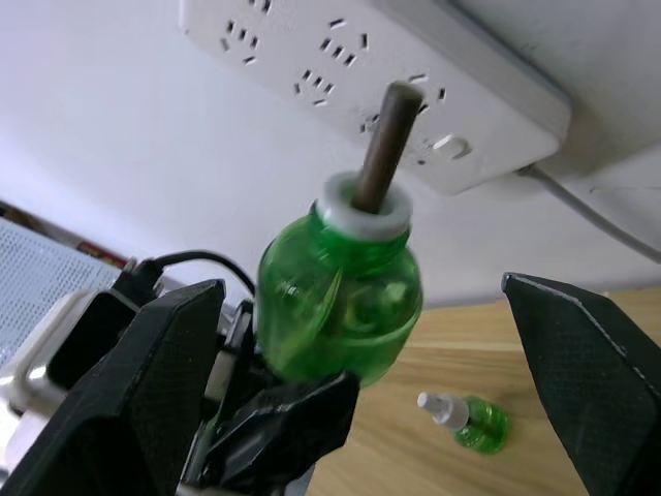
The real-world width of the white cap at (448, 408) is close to 2.7 cm.
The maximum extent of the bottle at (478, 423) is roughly 8.5 cm.
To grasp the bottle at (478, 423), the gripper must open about 3.9 cm.
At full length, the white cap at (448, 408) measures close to 4.6 cm.
